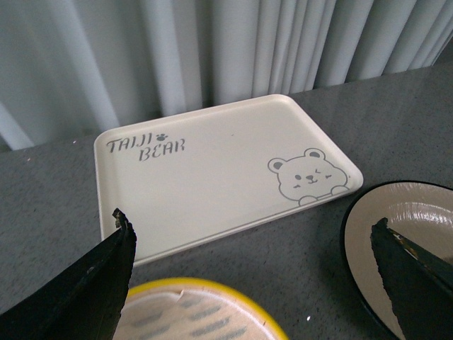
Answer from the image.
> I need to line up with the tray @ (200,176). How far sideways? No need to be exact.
It comes to 5 cm to the left.
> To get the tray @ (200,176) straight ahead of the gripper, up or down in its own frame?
You'd move down.
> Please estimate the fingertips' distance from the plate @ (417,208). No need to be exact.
Looks like 35 cm.
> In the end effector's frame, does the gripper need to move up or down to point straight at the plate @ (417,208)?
It's down in the gripper's frame.
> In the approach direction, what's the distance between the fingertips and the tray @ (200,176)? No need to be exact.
The tray @ (200,176): 31 cm.
